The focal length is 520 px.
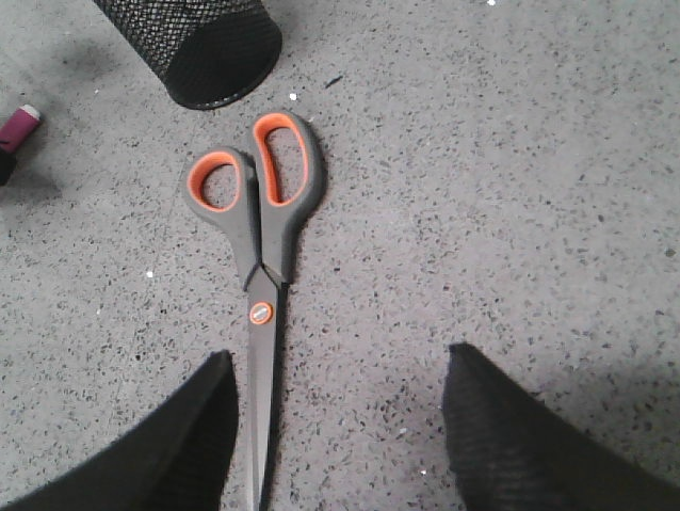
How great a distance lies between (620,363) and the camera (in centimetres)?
18.8

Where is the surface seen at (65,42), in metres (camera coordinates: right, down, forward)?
(-0.219, -0.170, 0.419)

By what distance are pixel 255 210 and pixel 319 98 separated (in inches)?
3.16

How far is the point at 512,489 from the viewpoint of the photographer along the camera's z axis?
0.08 m

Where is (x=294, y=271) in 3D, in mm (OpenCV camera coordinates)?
(-22, 8, 252)

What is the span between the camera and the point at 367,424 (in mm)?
208

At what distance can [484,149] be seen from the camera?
0.25 m

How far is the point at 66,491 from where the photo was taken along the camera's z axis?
2.63 inches

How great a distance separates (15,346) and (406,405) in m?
0.22

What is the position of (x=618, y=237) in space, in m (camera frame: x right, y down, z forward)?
(0.111, -0.007, 0.209)

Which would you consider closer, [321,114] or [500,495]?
[500,495]

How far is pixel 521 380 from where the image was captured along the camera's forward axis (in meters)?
0.20

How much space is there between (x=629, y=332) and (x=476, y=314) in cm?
5.4

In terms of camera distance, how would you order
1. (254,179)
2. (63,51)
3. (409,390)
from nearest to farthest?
(409,390) → (254,179) → (63,51)

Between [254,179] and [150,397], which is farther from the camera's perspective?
[254,179]

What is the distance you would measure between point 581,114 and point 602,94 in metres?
0.01

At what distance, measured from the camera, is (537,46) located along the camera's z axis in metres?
0.27

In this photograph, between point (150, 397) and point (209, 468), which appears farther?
point (150, 397)

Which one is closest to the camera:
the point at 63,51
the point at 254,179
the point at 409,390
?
the point at 409,390

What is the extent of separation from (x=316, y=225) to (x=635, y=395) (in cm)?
15.2

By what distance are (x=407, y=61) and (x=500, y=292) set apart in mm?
148

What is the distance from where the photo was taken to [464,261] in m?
0.23

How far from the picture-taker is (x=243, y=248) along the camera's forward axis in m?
0.26
